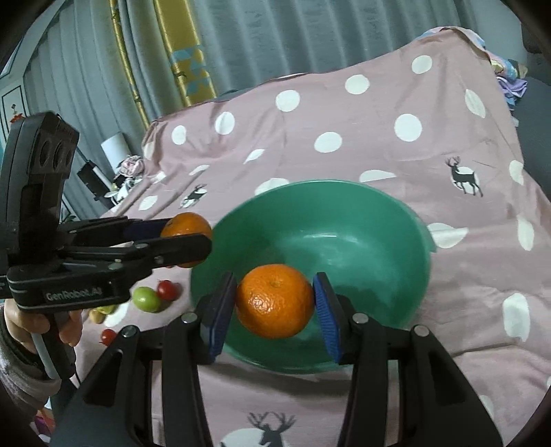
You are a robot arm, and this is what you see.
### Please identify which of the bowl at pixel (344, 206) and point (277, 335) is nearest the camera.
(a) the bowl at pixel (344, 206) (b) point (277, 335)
(b) point (277, 335)

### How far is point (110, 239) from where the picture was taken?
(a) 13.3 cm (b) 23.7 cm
(a) 13.3 cm

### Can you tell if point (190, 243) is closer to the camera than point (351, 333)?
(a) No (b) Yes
(a) No

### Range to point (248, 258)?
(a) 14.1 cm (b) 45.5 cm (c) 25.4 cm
(c) 25.4 cm

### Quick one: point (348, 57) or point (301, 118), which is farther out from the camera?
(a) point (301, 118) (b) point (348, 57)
(b) point (348, 57)

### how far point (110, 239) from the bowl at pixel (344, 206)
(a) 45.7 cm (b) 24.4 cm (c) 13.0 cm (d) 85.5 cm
(b) 24.4 cm

